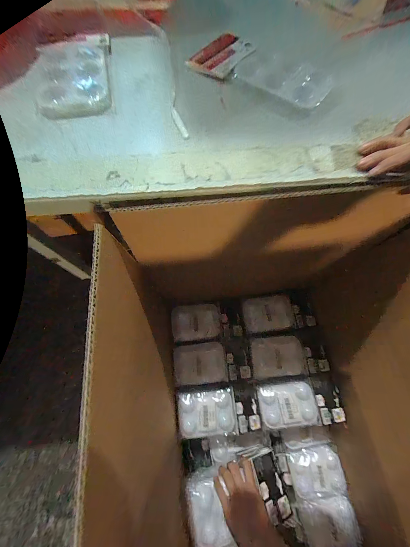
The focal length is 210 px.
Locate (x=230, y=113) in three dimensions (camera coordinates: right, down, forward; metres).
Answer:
(0.034, -0.214, 0.285)

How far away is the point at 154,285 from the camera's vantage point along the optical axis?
1.814 feet

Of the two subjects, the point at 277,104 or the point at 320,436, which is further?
the point at 320,436

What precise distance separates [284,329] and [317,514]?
430 mm

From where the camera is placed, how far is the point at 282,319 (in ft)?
1.886

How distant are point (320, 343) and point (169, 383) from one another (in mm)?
393

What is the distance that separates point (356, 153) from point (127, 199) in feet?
0.873

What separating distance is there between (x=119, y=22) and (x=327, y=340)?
0.781 metres

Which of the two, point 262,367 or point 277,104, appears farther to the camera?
point 262,367

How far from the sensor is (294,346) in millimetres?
551

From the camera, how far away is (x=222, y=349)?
540 millimetres

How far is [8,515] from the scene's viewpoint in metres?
0.589

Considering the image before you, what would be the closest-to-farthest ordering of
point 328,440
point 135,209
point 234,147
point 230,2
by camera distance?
point 135,209 < point 234,147 < point 230,2 < point 328,440

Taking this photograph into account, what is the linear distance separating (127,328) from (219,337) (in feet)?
0.926

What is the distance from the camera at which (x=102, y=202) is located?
0.228 metres

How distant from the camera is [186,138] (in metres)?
0.254

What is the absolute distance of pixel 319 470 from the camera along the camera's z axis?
21.25 inches

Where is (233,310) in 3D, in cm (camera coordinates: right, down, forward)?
(7.8, 9.9, 57.7)

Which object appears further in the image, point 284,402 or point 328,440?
point 328,440

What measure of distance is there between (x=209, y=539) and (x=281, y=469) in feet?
0.859

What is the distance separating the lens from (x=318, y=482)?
52.8cm

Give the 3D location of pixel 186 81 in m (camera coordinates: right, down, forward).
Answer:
(-0.026, -0.264, 0.295)

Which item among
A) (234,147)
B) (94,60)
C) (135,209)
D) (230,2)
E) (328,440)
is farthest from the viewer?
(328,440)
